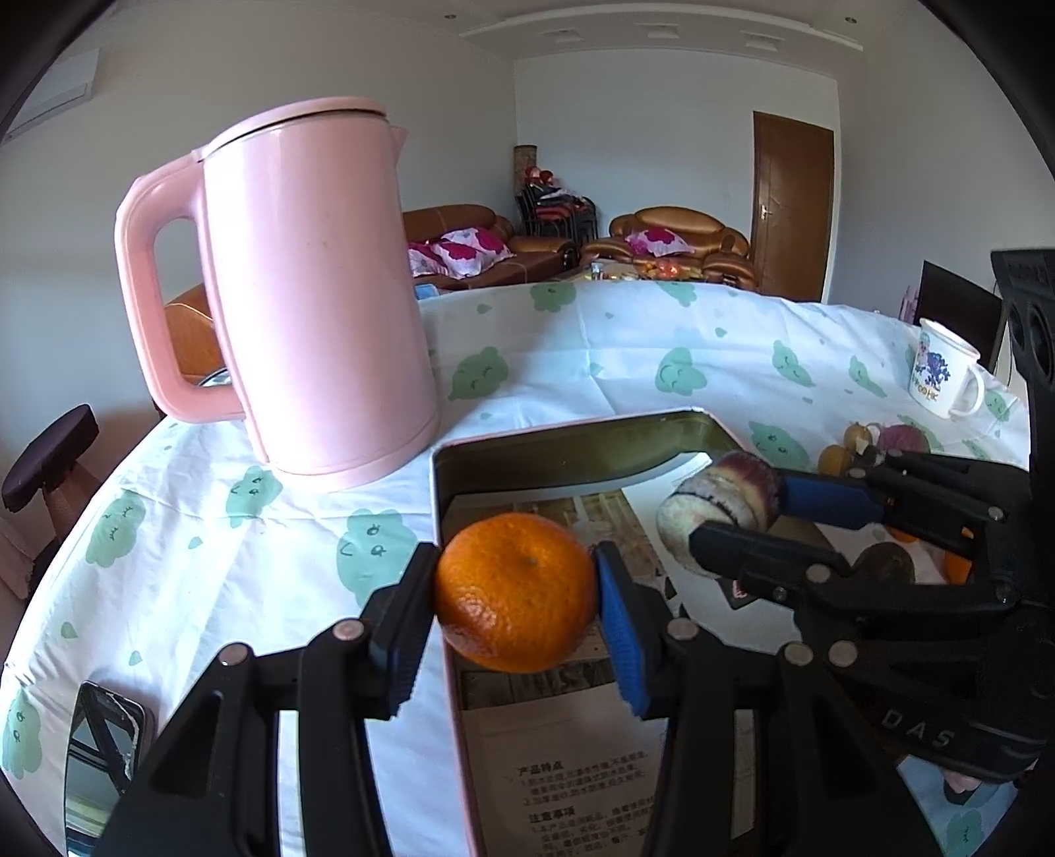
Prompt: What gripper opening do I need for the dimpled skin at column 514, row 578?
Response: Roughly 4.1 centimetres.

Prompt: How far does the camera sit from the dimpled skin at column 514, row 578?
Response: Estimated at 9.5 centimetres.

